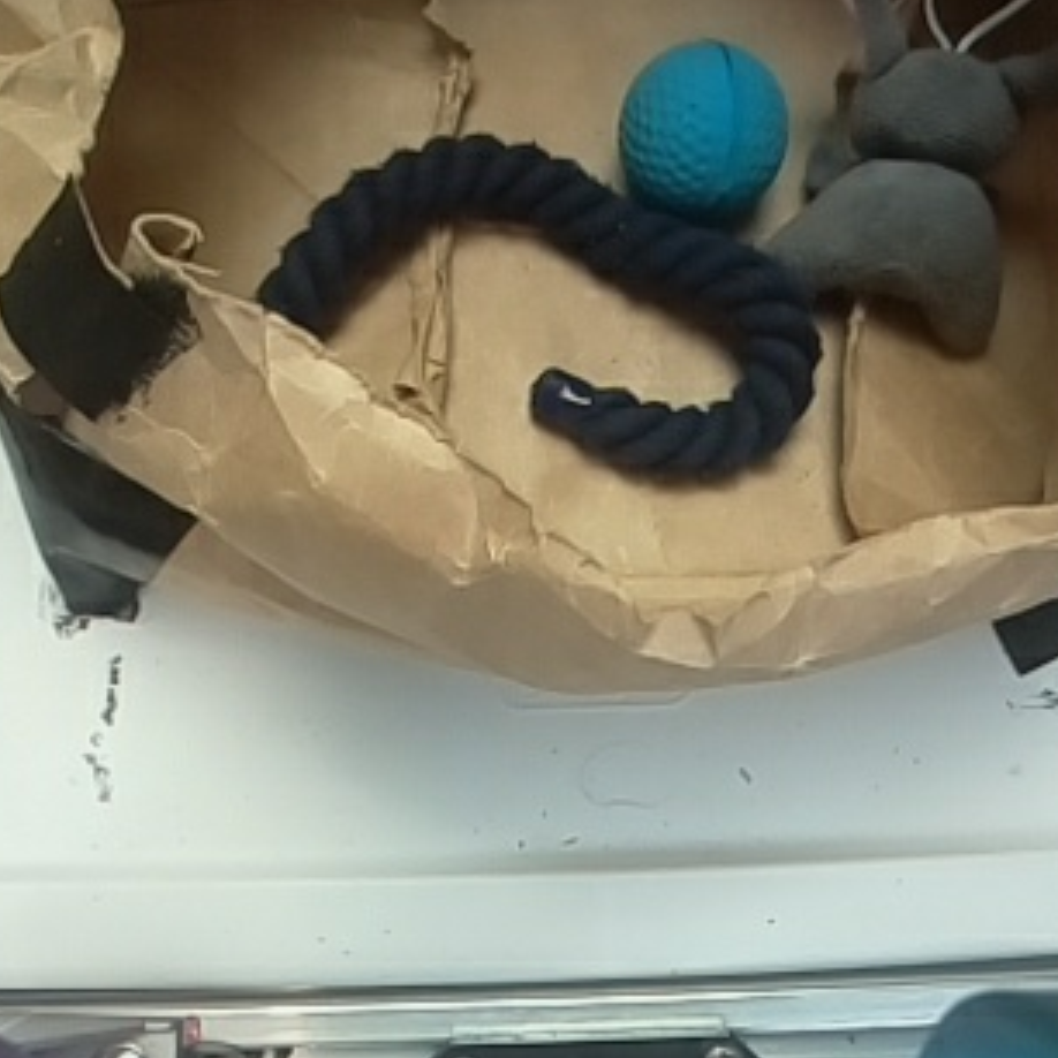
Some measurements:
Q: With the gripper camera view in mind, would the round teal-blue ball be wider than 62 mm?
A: no
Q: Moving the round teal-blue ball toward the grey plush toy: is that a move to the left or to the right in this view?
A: right
